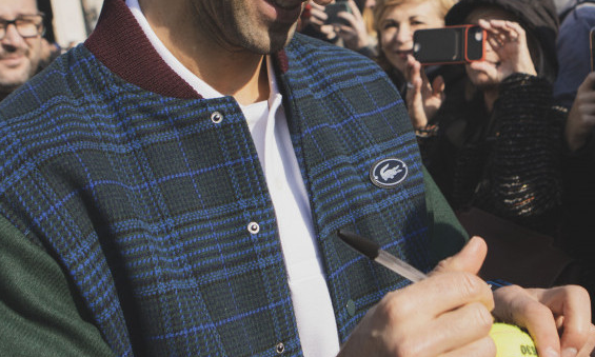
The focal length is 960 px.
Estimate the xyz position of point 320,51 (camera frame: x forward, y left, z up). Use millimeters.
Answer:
(2175, -53, 289)

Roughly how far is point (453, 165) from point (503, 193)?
625 millimetres

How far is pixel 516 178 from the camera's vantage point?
315 centimetres

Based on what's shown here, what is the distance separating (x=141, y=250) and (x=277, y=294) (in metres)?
0.26

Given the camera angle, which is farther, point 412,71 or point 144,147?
point 412,71

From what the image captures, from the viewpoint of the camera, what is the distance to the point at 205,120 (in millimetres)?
1734

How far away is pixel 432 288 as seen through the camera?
54.5 inches

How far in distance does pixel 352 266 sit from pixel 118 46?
1.98ft

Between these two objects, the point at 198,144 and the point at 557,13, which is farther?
the point at 557,13

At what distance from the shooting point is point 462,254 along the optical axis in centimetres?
155

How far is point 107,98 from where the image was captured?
1.76 meters

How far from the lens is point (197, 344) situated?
5.39 ft

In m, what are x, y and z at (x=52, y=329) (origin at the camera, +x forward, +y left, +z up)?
(1.55, 0.37, -0.23)

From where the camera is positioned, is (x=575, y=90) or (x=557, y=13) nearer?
(x=575, y=90)

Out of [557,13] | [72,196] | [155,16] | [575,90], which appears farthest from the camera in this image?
[557,13]

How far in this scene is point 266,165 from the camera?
190 centimetres

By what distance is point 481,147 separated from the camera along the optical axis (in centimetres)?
346

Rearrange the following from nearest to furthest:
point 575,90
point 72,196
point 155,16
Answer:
point 72,196 → point 155,16 → point 575,90

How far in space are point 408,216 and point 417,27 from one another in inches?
91.9

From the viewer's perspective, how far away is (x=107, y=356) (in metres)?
1.59

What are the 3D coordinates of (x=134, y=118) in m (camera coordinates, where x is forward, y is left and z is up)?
(1.73, 0.28, 0.11)

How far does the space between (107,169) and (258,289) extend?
13.1 inches

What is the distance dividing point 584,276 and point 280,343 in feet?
5.51
